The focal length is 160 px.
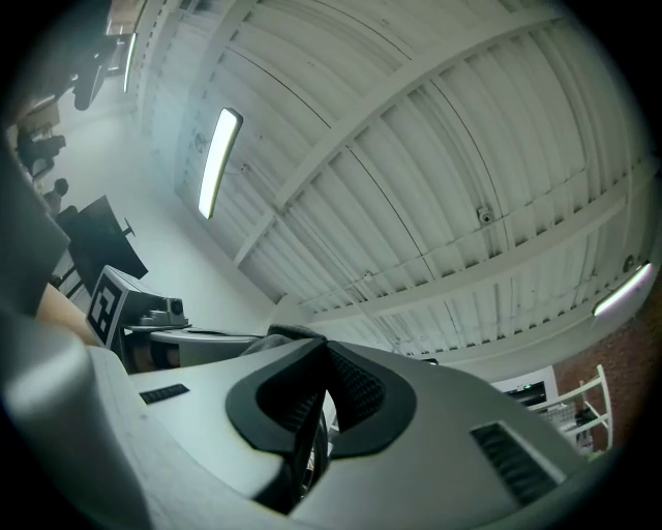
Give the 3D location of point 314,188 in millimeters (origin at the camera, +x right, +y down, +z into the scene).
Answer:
(-121, -641, 1270)

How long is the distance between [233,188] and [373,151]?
1.592 m

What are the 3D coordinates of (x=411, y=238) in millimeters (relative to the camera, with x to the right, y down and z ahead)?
(685, -208, 1212)

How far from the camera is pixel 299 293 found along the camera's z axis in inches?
91.83

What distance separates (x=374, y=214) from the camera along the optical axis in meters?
1.216

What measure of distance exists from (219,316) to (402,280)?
90.37 inches

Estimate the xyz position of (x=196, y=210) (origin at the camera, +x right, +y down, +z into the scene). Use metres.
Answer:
(-2.125, -0.846, 1.994)

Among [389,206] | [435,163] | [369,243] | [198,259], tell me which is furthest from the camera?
[198,259]

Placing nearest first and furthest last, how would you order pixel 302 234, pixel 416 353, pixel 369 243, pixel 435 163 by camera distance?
pixel 435 163, pixel 369 243, pixel 302 234, pixel 416 353

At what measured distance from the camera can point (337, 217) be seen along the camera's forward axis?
135.4 cm

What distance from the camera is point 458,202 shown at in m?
0.897

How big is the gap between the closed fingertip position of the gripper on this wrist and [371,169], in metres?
1.212

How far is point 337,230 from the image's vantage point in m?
1.437

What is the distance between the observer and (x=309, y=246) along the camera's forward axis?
1.661m

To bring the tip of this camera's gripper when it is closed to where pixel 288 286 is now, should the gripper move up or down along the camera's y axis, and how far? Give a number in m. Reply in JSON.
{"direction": "down", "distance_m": 0.292}

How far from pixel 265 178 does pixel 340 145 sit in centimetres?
84.1

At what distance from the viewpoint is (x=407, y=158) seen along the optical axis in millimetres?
885

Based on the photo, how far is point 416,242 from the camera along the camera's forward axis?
121.3 centimetres

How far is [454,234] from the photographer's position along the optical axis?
1.036 meters

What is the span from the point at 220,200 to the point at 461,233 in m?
2.677

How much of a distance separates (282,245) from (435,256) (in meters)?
1.619

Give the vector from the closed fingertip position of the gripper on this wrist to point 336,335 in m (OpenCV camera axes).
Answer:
(0.149, 1.284, 2.636)

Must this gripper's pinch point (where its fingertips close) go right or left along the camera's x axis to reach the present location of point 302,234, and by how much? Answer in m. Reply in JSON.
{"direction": "left", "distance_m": 0.272}

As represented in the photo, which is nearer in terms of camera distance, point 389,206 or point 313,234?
point 389,206

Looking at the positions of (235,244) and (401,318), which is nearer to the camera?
(401,318)

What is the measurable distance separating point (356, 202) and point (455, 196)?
751mm

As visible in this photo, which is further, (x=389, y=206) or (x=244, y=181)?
(x=244, y=181)
